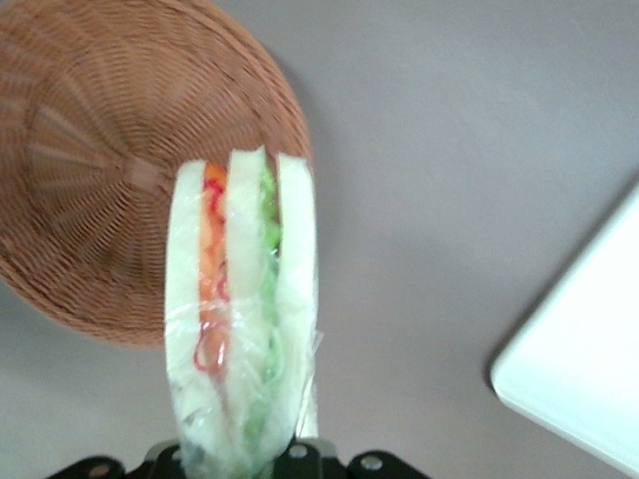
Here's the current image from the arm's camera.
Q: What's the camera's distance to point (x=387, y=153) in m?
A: Approx. 0.403 m
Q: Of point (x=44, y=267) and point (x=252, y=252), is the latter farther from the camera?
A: Nope
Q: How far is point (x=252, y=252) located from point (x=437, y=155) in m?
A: Approx. 0.319 m
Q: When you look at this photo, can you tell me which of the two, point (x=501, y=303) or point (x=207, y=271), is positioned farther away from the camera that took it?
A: Point (x=501, y=303)
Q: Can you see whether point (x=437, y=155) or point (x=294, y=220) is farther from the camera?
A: Point (x=437, y=155)
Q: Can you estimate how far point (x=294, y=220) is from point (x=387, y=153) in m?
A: Approx. 0.294 m
